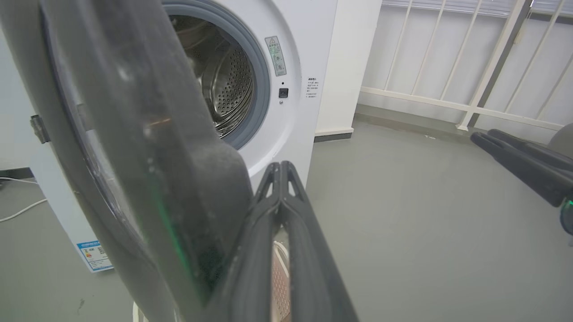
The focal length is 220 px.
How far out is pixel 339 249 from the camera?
722 mm

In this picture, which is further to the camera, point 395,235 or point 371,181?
point 371,181

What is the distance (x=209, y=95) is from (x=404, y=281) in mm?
893

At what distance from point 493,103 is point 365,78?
0.927 metres

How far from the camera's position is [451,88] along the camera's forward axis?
1.591 metres

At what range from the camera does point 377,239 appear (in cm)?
77.0

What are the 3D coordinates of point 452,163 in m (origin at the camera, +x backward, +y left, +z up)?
(-1.267, -0.988, -0.050)

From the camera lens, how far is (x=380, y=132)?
1.600m

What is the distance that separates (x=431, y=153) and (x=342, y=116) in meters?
0.617

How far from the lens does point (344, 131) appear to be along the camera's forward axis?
4.601 ft

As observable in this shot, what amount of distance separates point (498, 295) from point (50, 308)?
1216mm

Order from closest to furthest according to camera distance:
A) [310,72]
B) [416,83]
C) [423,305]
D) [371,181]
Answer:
[310,72] → [423,305] → [371,181] → [416,83]

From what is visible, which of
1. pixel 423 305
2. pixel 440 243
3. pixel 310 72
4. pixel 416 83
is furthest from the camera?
pixel 416 83

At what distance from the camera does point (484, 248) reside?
0.759m

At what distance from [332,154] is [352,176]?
21.4 cm

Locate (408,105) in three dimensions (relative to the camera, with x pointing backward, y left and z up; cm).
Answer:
(-183.4, -103.7, 41.7)

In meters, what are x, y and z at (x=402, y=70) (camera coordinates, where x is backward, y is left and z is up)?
(-1.702, -0.924, 0.667)

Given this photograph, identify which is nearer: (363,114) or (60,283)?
(60,283)

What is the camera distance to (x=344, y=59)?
116.5cm

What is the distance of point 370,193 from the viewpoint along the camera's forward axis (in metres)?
0.986

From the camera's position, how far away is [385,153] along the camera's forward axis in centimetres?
132.0

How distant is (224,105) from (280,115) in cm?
41.2
